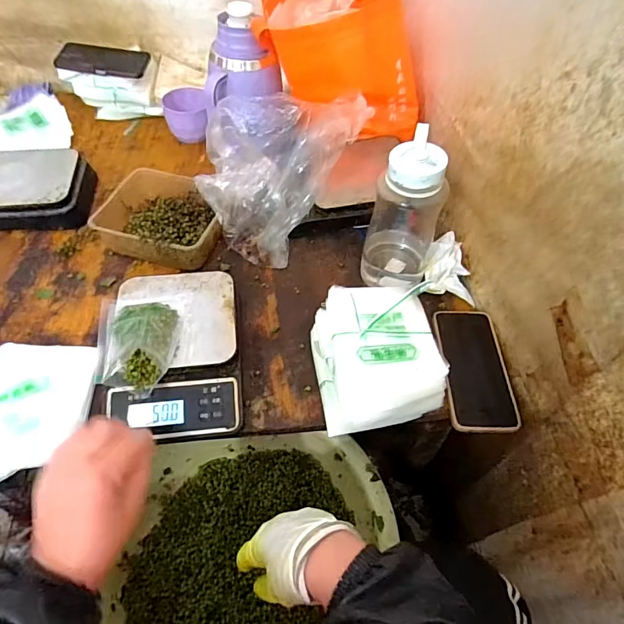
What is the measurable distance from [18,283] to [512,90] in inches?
27.27

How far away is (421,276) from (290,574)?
0.41m

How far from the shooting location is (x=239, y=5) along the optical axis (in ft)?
2.19

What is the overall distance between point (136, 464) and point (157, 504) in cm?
32.2

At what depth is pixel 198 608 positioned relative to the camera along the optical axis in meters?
0.55

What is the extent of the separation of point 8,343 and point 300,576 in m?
0.44

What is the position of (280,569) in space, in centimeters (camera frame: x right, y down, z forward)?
(-2.7, 22.1, 36.8)

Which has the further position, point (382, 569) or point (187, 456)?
point (187, 456)

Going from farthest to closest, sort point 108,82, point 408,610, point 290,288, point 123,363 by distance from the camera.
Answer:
1. point 108,82
2. point 290,288
3. point 123,363
4. point 408,610

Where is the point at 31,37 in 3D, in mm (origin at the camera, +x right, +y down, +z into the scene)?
(-553, -540, 845)

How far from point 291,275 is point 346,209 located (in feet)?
0.43

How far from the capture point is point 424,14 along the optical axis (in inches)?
28.15

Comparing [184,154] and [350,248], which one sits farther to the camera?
[184,154]

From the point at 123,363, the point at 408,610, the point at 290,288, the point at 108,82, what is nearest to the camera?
the point at 408,610

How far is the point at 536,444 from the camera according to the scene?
51.0 centimetres

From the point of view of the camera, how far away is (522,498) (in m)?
0.55

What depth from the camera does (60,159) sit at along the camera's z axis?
0.69 meters

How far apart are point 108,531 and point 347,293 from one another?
1.102 feet

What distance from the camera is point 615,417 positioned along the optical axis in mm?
392

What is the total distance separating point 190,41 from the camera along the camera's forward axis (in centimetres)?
87.3

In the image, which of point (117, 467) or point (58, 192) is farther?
point (58, 192)

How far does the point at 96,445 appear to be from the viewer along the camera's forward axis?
339 millimetres

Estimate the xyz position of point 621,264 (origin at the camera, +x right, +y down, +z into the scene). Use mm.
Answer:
(266, -41, 369)
